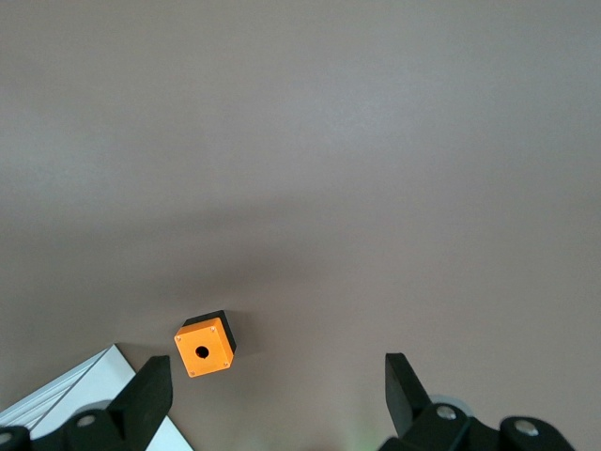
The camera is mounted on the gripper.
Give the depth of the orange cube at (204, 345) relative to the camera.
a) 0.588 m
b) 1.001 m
a) 0.588 m
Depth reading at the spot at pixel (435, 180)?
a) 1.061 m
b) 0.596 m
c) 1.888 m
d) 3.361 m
b) 0.596 m
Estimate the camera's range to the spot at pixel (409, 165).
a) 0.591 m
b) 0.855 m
a) 0.591 m
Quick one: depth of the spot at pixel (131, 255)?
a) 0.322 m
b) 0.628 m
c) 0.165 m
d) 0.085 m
b) 0.628 m
